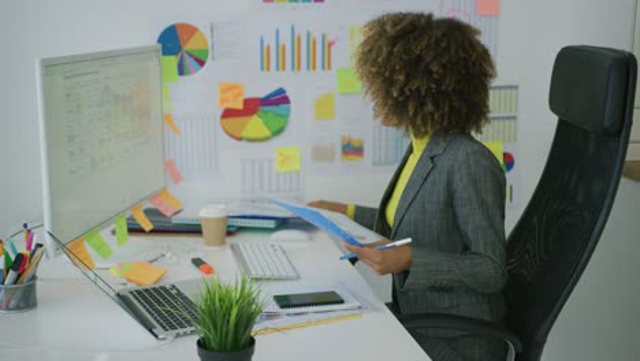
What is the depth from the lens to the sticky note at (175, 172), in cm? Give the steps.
Edge pixels: (166, 159), (179, 183)
True size parallel to the image plane ≈ 7.8 cm
Size in the image = √((179 − 166)² + (183 − 159)²) = 27 px
Focal length ≈ 1360 px
Depth = focal length × true size ÷ size in the image = 1360 × 7.8 ÷ 27 = 392.9 cm
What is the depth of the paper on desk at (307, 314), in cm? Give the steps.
Edge pixels: (253, 330), (377, 307)
True size parallel to the image plane ≈ 27.5 cm
Size in the image = √((377 − 253)² + (330 − 307)²) = 126 px
Depth = focal length × true size ÷ size in the image = 1360 × 27.5 ÷ 126 = 296.8 cm
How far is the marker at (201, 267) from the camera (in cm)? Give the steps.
Edge pixels: (191, 258), (213, 274)
True size parallel to the image plane ≈ 6.5 cm
Size in the image = √((213 − 191)² + (274 − 258)²) = 27 px
Depth = focal length × true size ÷ size in the image = 1360 × 6.5 ÷ 27 = 327.4 cm
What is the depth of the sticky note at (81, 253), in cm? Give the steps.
Edge pixels: (75, 239), (90, 269)
True size parallel to the image plane ≈ 7.8 cm
Size in the image = √((90 − 75)² + (269 − 239)²) = 34 px
Depth = focal length × true size ÷ size in the image = 1360 × 7.8 ÷ 34 = 312.0 cm
